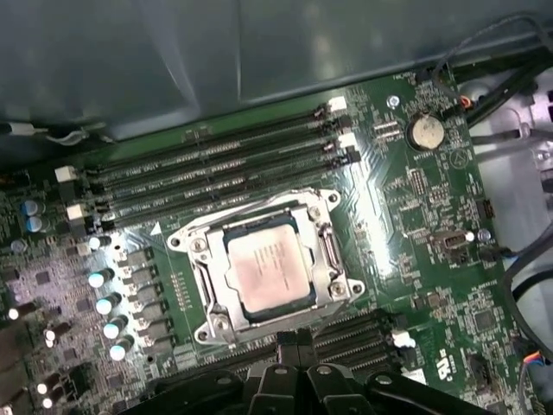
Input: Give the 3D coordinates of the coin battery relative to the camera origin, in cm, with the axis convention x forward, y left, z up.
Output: (20.3, -9.0, 4.7)
